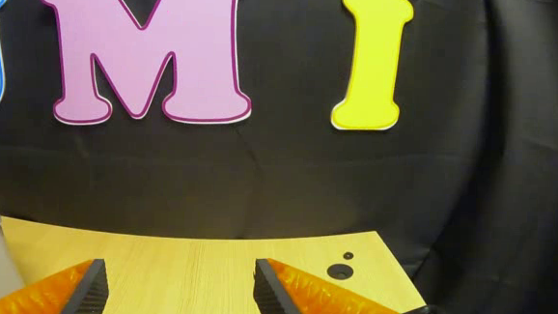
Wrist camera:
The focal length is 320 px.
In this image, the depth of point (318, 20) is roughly 0.494 meters.
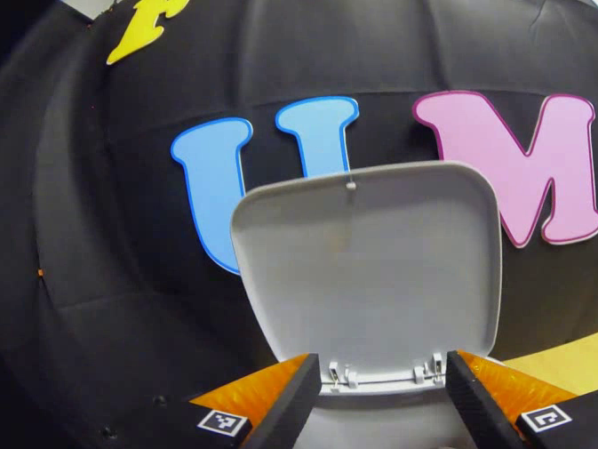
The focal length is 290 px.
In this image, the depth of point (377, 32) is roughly 0.356 meters.
